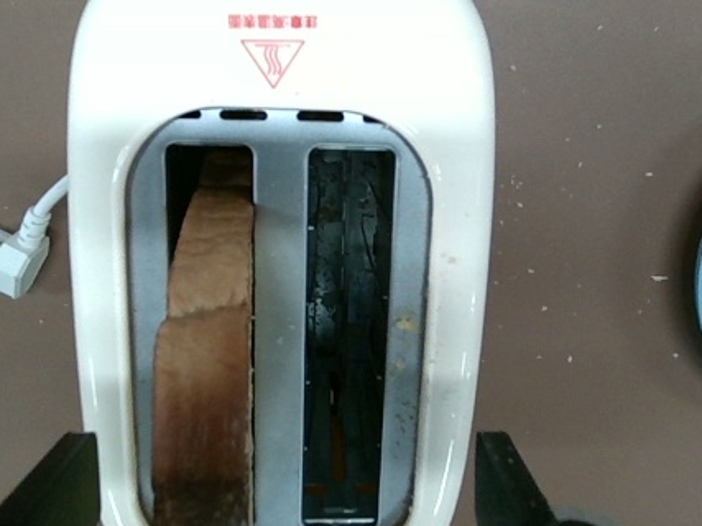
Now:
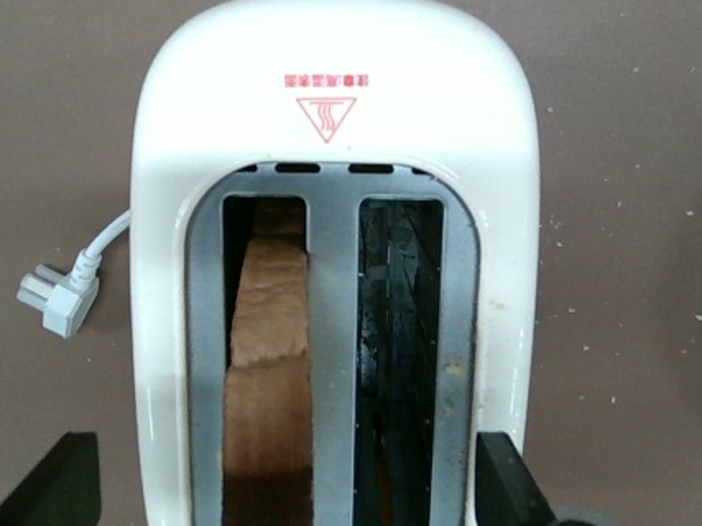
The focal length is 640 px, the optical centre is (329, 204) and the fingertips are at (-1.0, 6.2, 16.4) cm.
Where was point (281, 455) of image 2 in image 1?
[214, 407]
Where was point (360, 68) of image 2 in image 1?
[309, 9]
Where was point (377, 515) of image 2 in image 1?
[329, 472]
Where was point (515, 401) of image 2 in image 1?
[467, 357]
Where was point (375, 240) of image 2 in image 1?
[333, 198]
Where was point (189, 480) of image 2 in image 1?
[134, 439]
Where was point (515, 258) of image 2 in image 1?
[468, 211]
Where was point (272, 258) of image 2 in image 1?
[215, 209]
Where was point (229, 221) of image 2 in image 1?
[173, 171]
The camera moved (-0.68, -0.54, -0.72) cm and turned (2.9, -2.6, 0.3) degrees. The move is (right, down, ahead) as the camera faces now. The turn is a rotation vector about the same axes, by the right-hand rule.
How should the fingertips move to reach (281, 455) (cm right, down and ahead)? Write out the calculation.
Match in image 1: (214, 407)
Lens distortion: small
Corrected for the turn = (214, 407) rotated by (-2.9, 2.6, -0.3) degrees = (243, 442)
Disparity in x = 243 - 281 = -38 px
Pixels from centre = 243 - 329 = -86 px
Depth = (focal length · move right - pixels from centre · move ahead) / disparity = (640 · (-0.68) - (-86) · (-0.72)) / (-38) = (-435.2 - 61.92) / (-38) = -497.12 / (-38) = 13.1 cm
Right of the camera = (x - centre x) · depth / focal length = (281 - 329) · 13.1 / 640 = -1.0 cm
Down from the camera = (y - centre y) · depth / focal length = (455 - 204) · 13.1 / 640 = 5.1 cm
From the fingertips = (right, down, depth) - fingertips = (-1.0, 5.1, 13.1) - (-1.0, 6.2, 16.4) = (0.0, -1.1, -3.3) cm
Is that point where the fingertips would close? maybe
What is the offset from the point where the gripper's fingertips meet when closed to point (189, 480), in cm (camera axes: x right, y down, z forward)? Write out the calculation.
Match in image 1: (134, 439)
Lens distortion: small
Corrected for the turn = (134, 439) rotated by (-2.9, 2.6, -0.3) degrees = (163, 474)
Disparity in x = 163 - 189 = -26 px
Pixels from centre = 163 - 329 = -166 px
Depth = (focal length · move right - pixels from centre · move ahead) / disparity = (640 · (-0.68) - (-166) · (-0.72)) / (-26) = (-435.2 - 119.52) / (-26) = -554.72 / (-26) = 21.3 cm
Right of the camera = (x - centre x) · depth / focal length = (189 - 329) · 21.3 / 640 = -4.7 cm
Down from the camera = (y - centre y) · depth / focal length = (480 - 204) · 21.3 / 640 = 9.2 cm
From the fingertips = (right, down, depth) - fingertips = (-4.7, 9.2, 21.3) - (-1.0, 6.2, 16.4) = (-3.7, 3.0, 4.9) cm
Is that point where the fingertips would close? no
